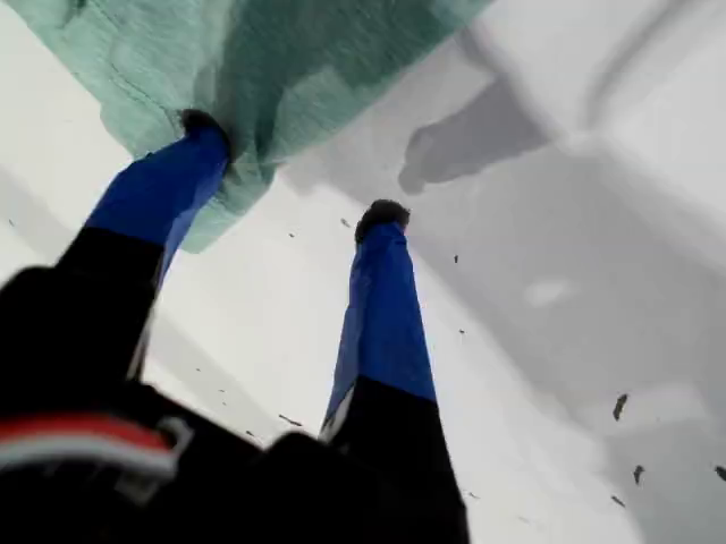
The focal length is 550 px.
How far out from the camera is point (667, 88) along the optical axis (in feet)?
0.420

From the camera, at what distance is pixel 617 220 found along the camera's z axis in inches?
5.92

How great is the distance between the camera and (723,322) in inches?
6.14

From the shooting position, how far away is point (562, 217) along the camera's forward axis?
156 mm

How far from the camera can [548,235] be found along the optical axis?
161 millimetres

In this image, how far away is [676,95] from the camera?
0.420 feet

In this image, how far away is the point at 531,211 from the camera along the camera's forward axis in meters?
0.159
